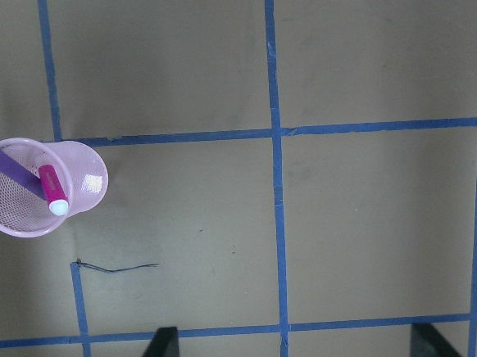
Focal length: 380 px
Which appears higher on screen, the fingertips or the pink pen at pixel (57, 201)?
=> The pink pen at pixel (57, 201) is higher in the image.
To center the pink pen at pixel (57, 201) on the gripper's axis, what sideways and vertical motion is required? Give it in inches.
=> The gripper should go 7.5 inches left and 1.4 inches up.
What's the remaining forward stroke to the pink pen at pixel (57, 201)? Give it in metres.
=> 0.171 metres more.
